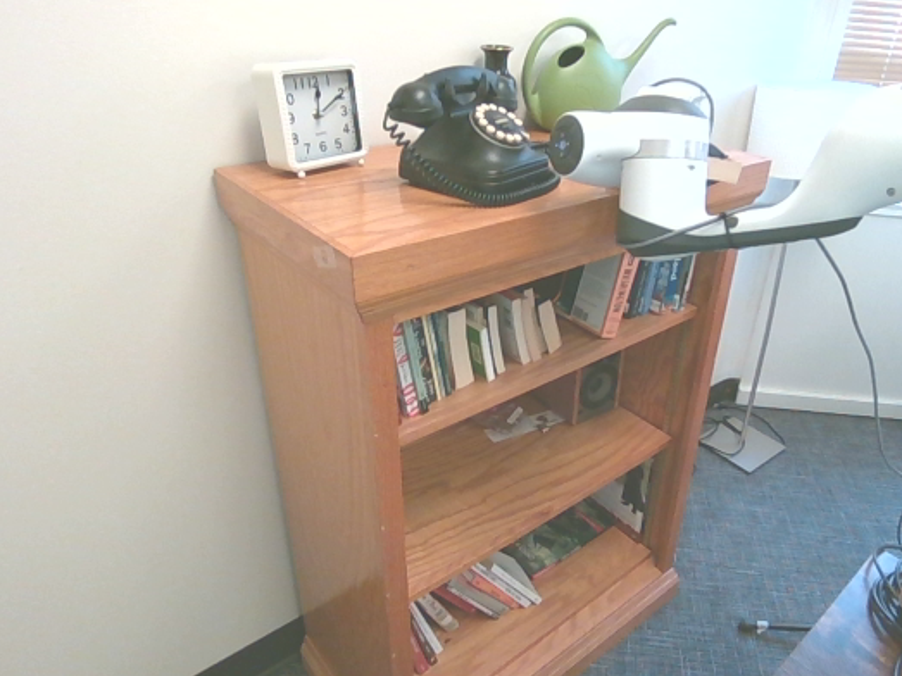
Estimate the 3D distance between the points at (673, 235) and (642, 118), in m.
0.132
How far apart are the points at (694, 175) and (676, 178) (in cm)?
2.2
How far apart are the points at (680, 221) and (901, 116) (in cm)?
22.6
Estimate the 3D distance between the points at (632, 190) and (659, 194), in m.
0.034
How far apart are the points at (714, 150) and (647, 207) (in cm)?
30.4
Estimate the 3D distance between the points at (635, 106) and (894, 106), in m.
0.259
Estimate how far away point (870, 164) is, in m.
0.634
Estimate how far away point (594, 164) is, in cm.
78.8
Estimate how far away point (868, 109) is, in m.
0.634
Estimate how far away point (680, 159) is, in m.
0.746
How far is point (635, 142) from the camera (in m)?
0.756
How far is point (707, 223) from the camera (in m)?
0.745
